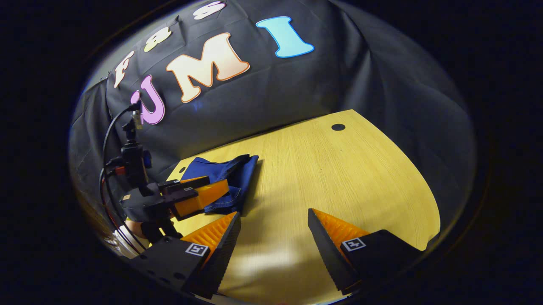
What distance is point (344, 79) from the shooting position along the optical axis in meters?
0.487

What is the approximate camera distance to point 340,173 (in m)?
0.343

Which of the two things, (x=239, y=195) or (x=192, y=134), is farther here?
(x=192, y=134)

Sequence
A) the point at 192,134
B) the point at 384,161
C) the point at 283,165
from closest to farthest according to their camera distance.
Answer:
1. the point at 384,161
2. the point at 283,165
3. the point at 192,134

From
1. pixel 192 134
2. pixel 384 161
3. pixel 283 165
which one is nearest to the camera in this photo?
pixel 384 161

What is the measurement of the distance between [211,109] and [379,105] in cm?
92.0

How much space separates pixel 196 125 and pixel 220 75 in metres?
0.322

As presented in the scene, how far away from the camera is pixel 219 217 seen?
0.359 meters

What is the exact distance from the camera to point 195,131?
656mm

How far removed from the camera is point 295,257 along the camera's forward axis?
210 millimetres

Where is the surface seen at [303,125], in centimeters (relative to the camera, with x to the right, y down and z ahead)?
(14.7, -16.1, 60.9)

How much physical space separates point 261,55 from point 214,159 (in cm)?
61.2

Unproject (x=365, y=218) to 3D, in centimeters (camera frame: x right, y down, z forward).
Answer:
(20.8, 15.7, 21.7)

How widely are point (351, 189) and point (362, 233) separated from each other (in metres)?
0.244

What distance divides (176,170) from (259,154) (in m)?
0.640

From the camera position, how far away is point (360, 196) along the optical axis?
0.265 metres

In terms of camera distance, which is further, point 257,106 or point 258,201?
point 257,106

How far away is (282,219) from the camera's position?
30.1cm

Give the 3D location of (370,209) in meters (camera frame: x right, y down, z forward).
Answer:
(0.226, 0.140, 0.226)

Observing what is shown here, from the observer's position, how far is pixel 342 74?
0.468 m

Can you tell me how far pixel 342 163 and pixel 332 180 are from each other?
74 mm

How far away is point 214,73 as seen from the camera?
0.458m

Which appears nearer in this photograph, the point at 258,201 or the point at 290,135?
the point at 258,201
